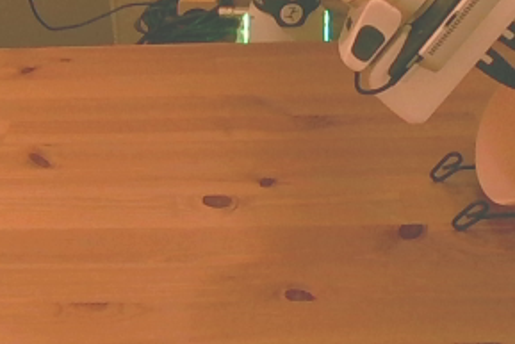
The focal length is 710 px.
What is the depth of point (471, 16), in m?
0.60
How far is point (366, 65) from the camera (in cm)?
61.6
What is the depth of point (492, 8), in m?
0.60
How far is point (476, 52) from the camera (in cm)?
61.3
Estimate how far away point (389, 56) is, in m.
0.61
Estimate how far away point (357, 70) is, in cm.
61.9
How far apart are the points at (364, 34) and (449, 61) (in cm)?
8.2
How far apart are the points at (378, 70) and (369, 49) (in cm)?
2.4
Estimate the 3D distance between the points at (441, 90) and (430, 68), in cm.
2.2
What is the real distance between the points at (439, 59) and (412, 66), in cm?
2.3
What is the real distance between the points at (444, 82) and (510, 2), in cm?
8.6
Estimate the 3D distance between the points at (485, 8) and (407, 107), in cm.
10.8
